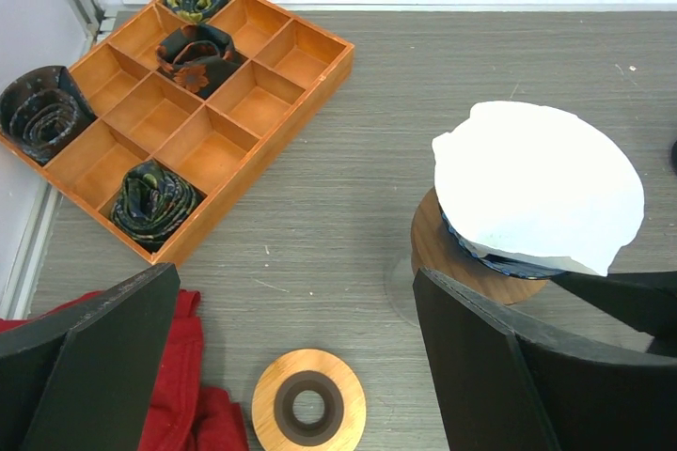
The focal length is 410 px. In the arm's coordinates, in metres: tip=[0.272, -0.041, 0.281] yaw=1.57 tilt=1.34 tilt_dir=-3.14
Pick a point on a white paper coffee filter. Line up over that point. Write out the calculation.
White paper coffee filter: pixel (539, 188)
Where the gripper would land: (299, 368)
Error right in the picture ≈ 0.129 m
Error up in the picture ≈ 0.064 m
Picture right, in the arm's axes = (cos(yaw), sin(yaw)) = (cos(1.57), sin(1.57)) = (0.001, 1.000)
Picture up, in the arm's axes = (-sin(yaw), cos(yaw)) = (-1.000, 0.001)
Move = error right · picture right + error up · picture up = 0.129 · (0.001, 1.000) + 0.064 · (-1.000, 0.001) = (-0.064, 0.129) m
Target = tip + move = (0.272, -0.041) + (-0.064, 0.129) = (0.208, 0.088) m
Length of the move = √((-0.064)² + 0.129²) = 0.144 m
Lined up before the move (within 0.02 m)? 0.144 ≥ 0.02, so no
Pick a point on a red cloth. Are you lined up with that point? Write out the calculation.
Red cloth: pixel (193, 420)
Where the gripper would land: (299, 368)
Error right in the picture ≈ -0.088 m
Error up in the picture ≈ -0.043 m
Picture right, in the arm's axes = (cos(yaw), sin(yaw)) = (cos(1.57), sin(1.57)) = (0.001, 1.000)
Picture up, in the arm's axes = (-sin(yaw), cos(yaw)) = (-1.000, 0.001)
Move = error right · picture right + error up · picture up = -0.088 · (0.001, 1.000) + (-0.043) · (-1.000, 0.001) = (0.043, -0.088) m
Target = tip + move = (0.272, -0.041) + (0.043, -0.088) = (0.315, -0.129) m
Length of the move = √(0.043² + (-0.088)²) = 0.098 m
Lined up (within 0.02 m)? 0.098 ≥ 0.02, so no
